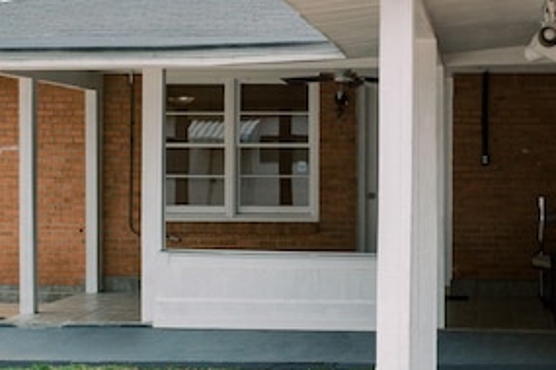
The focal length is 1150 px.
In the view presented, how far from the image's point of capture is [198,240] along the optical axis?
12246 millimetres

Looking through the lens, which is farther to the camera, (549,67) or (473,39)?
(549,67)

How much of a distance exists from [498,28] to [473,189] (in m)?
4.76

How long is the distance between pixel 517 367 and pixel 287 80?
13.2ft

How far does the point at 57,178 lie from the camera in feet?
41.7

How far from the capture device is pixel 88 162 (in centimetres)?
1189

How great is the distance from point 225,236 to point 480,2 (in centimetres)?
648

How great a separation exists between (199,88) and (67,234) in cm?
222

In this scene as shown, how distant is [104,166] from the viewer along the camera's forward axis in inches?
489

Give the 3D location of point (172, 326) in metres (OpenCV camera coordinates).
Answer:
(-0.87, 1.17, 9.80)

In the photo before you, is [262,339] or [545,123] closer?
[262,339]

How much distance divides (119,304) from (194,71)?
2.40 m

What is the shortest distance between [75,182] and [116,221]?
66 cm

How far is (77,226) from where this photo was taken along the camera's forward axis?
12690mm

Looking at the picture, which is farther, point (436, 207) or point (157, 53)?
point (157, 53)

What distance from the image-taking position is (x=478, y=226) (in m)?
11.9

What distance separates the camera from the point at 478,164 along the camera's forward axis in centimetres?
1193

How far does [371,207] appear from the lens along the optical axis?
11632 mm

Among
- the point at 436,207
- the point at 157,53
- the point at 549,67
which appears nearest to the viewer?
the point at 436,207

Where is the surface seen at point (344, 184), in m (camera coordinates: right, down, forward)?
(0.68, -0.01, 11.84)

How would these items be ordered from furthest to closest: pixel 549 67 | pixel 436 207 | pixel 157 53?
pixel 549 67 > pixel 157 53 > pixel 436 207

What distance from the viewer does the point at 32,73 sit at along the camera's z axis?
10141 millimetres

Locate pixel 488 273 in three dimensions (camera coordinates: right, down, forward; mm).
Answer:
(2197, 929, 11935)
